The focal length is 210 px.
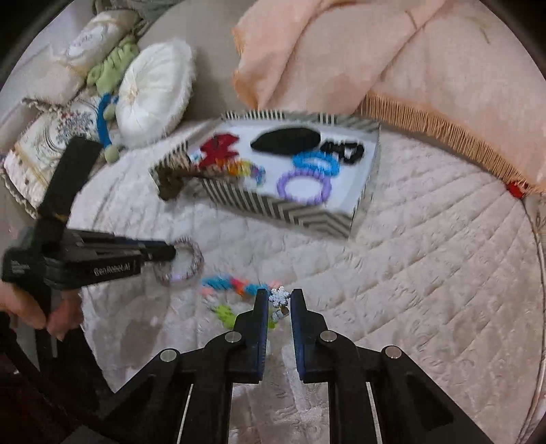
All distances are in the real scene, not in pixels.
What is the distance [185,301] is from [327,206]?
0.180m

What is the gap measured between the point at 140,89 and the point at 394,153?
2.251ft

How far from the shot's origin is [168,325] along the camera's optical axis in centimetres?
17.1

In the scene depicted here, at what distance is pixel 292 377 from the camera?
132 mm

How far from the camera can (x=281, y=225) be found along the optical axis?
22.5cm

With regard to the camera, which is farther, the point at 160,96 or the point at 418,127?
the point at 160,96

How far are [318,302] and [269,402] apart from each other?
0.090 m

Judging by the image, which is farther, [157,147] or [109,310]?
[157,147]

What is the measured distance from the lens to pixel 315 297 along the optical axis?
0.559ft

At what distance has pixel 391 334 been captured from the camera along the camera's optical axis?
0.138 m

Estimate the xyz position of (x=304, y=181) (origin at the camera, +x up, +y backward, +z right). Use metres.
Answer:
(0.077, -0.259, 0.039)

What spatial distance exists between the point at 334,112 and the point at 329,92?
0.142ft

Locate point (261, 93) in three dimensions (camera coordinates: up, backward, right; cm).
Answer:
(34.9, -40.3, -3.1)

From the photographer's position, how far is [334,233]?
0.665 ft

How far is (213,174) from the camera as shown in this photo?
26.7 cm

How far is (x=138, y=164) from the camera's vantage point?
431mm

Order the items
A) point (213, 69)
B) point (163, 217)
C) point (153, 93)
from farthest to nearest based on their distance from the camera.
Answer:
point (213, 69) > point (153, 93) > point (163, 217)

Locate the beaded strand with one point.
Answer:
(235, 285)
